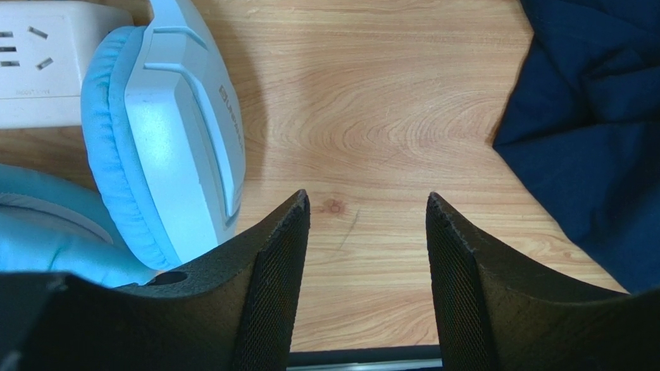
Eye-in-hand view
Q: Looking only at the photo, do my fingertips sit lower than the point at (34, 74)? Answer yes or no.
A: Yes.
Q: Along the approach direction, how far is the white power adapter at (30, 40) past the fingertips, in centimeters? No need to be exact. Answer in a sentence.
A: Along the tool axis, the white power adapter at (30, 40) sits beyond the tool tip by 7 centimeters.
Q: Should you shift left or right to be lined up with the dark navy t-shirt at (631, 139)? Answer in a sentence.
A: Compared with the jaws, the dark navy t-shirt at (631, 139) is off to the right.
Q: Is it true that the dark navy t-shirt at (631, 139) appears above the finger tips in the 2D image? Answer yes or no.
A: Yes.
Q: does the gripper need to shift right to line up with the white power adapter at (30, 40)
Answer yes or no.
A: no
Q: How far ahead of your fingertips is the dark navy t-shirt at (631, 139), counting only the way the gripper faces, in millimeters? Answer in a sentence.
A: The dark navy t-shirt at (631, 139) lies ahead of the gripper tips, along the gripper axis, by 108 millimeters.
